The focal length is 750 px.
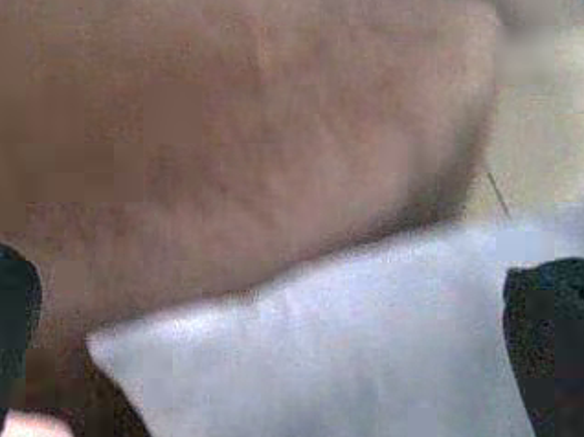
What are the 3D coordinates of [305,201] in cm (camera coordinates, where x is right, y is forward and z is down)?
(0.7, 42.7, -1.0)

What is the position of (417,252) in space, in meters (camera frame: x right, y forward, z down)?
(0.065, 0.404, 0.018)

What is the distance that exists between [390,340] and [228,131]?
5.99 inches

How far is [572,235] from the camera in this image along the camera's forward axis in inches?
16.55

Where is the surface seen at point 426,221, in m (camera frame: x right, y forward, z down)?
(0.082, 0.475, 0.002)

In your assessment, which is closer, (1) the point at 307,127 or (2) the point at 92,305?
(2) the point at 92,305

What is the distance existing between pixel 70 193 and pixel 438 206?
0.226 metres

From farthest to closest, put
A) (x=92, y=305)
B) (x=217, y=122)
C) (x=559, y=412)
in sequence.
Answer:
(x=217, y=122) > (x=92, y=305) > (x=559, y=412)

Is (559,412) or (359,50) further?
(359,50)

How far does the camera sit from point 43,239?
1.247ft

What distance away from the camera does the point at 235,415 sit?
1.223 ft

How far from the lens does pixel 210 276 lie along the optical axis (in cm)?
39.0

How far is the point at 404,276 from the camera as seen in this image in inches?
15.64

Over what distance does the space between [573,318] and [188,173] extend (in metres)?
0.344

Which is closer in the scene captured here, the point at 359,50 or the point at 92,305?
the point at 92,305

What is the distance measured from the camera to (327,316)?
15.17 inches

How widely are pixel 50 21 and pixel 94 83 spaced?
0.082m

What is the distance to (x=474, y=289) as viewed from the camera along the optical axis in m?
0.398

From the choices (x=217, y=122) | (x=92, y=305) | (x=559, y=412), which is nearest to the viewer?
(x=559, y=412)

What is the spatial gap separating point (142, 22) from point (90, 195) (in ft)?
0.512

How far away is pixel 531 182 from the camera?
3.090ft

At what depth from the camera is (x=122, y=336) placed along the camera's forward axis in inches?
14.59

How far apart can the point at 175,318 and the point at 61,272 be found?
6.3cm
